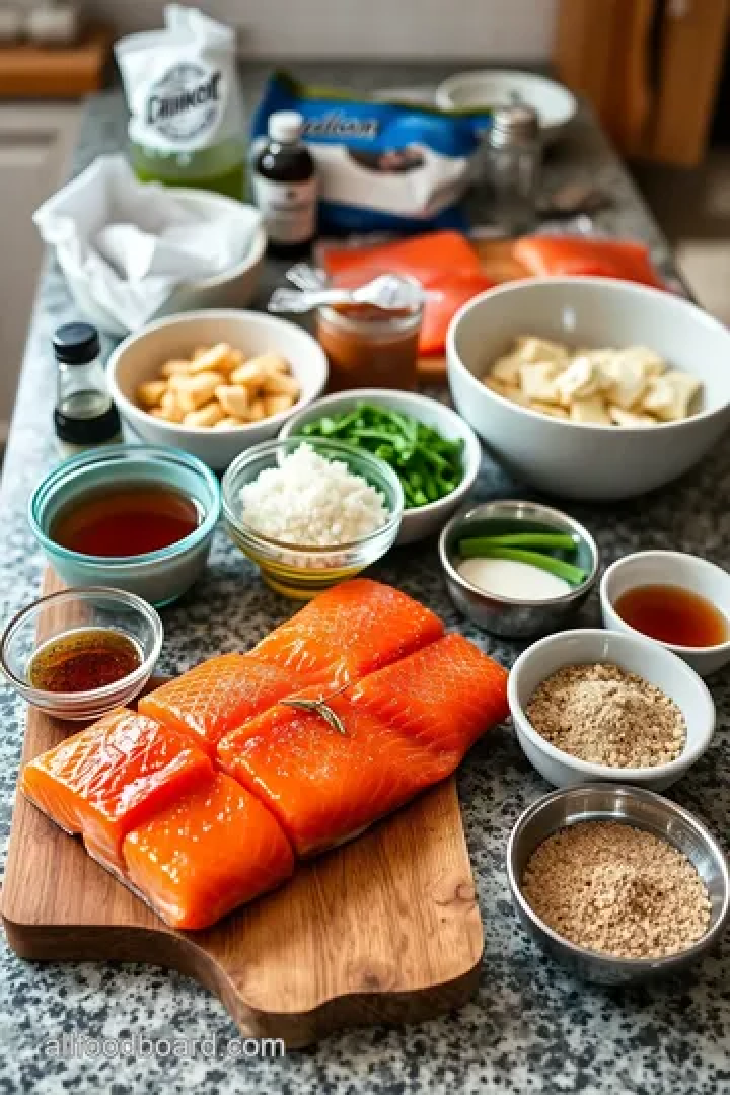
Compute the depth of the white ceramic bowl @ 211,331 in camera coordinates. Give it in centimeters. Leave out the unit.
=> 129
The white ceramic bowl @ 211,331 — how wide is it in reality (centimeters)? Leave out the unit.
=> 15
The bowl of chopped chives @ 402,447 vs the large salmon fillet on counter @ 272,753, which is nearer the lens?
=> large salmon fillet on counter
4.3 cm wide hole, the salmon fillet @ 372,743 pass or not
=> No
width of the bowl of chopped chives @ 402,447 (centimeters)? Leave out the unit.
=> 11
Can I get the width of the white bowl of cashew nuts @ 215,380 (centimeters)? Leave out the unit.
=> 14
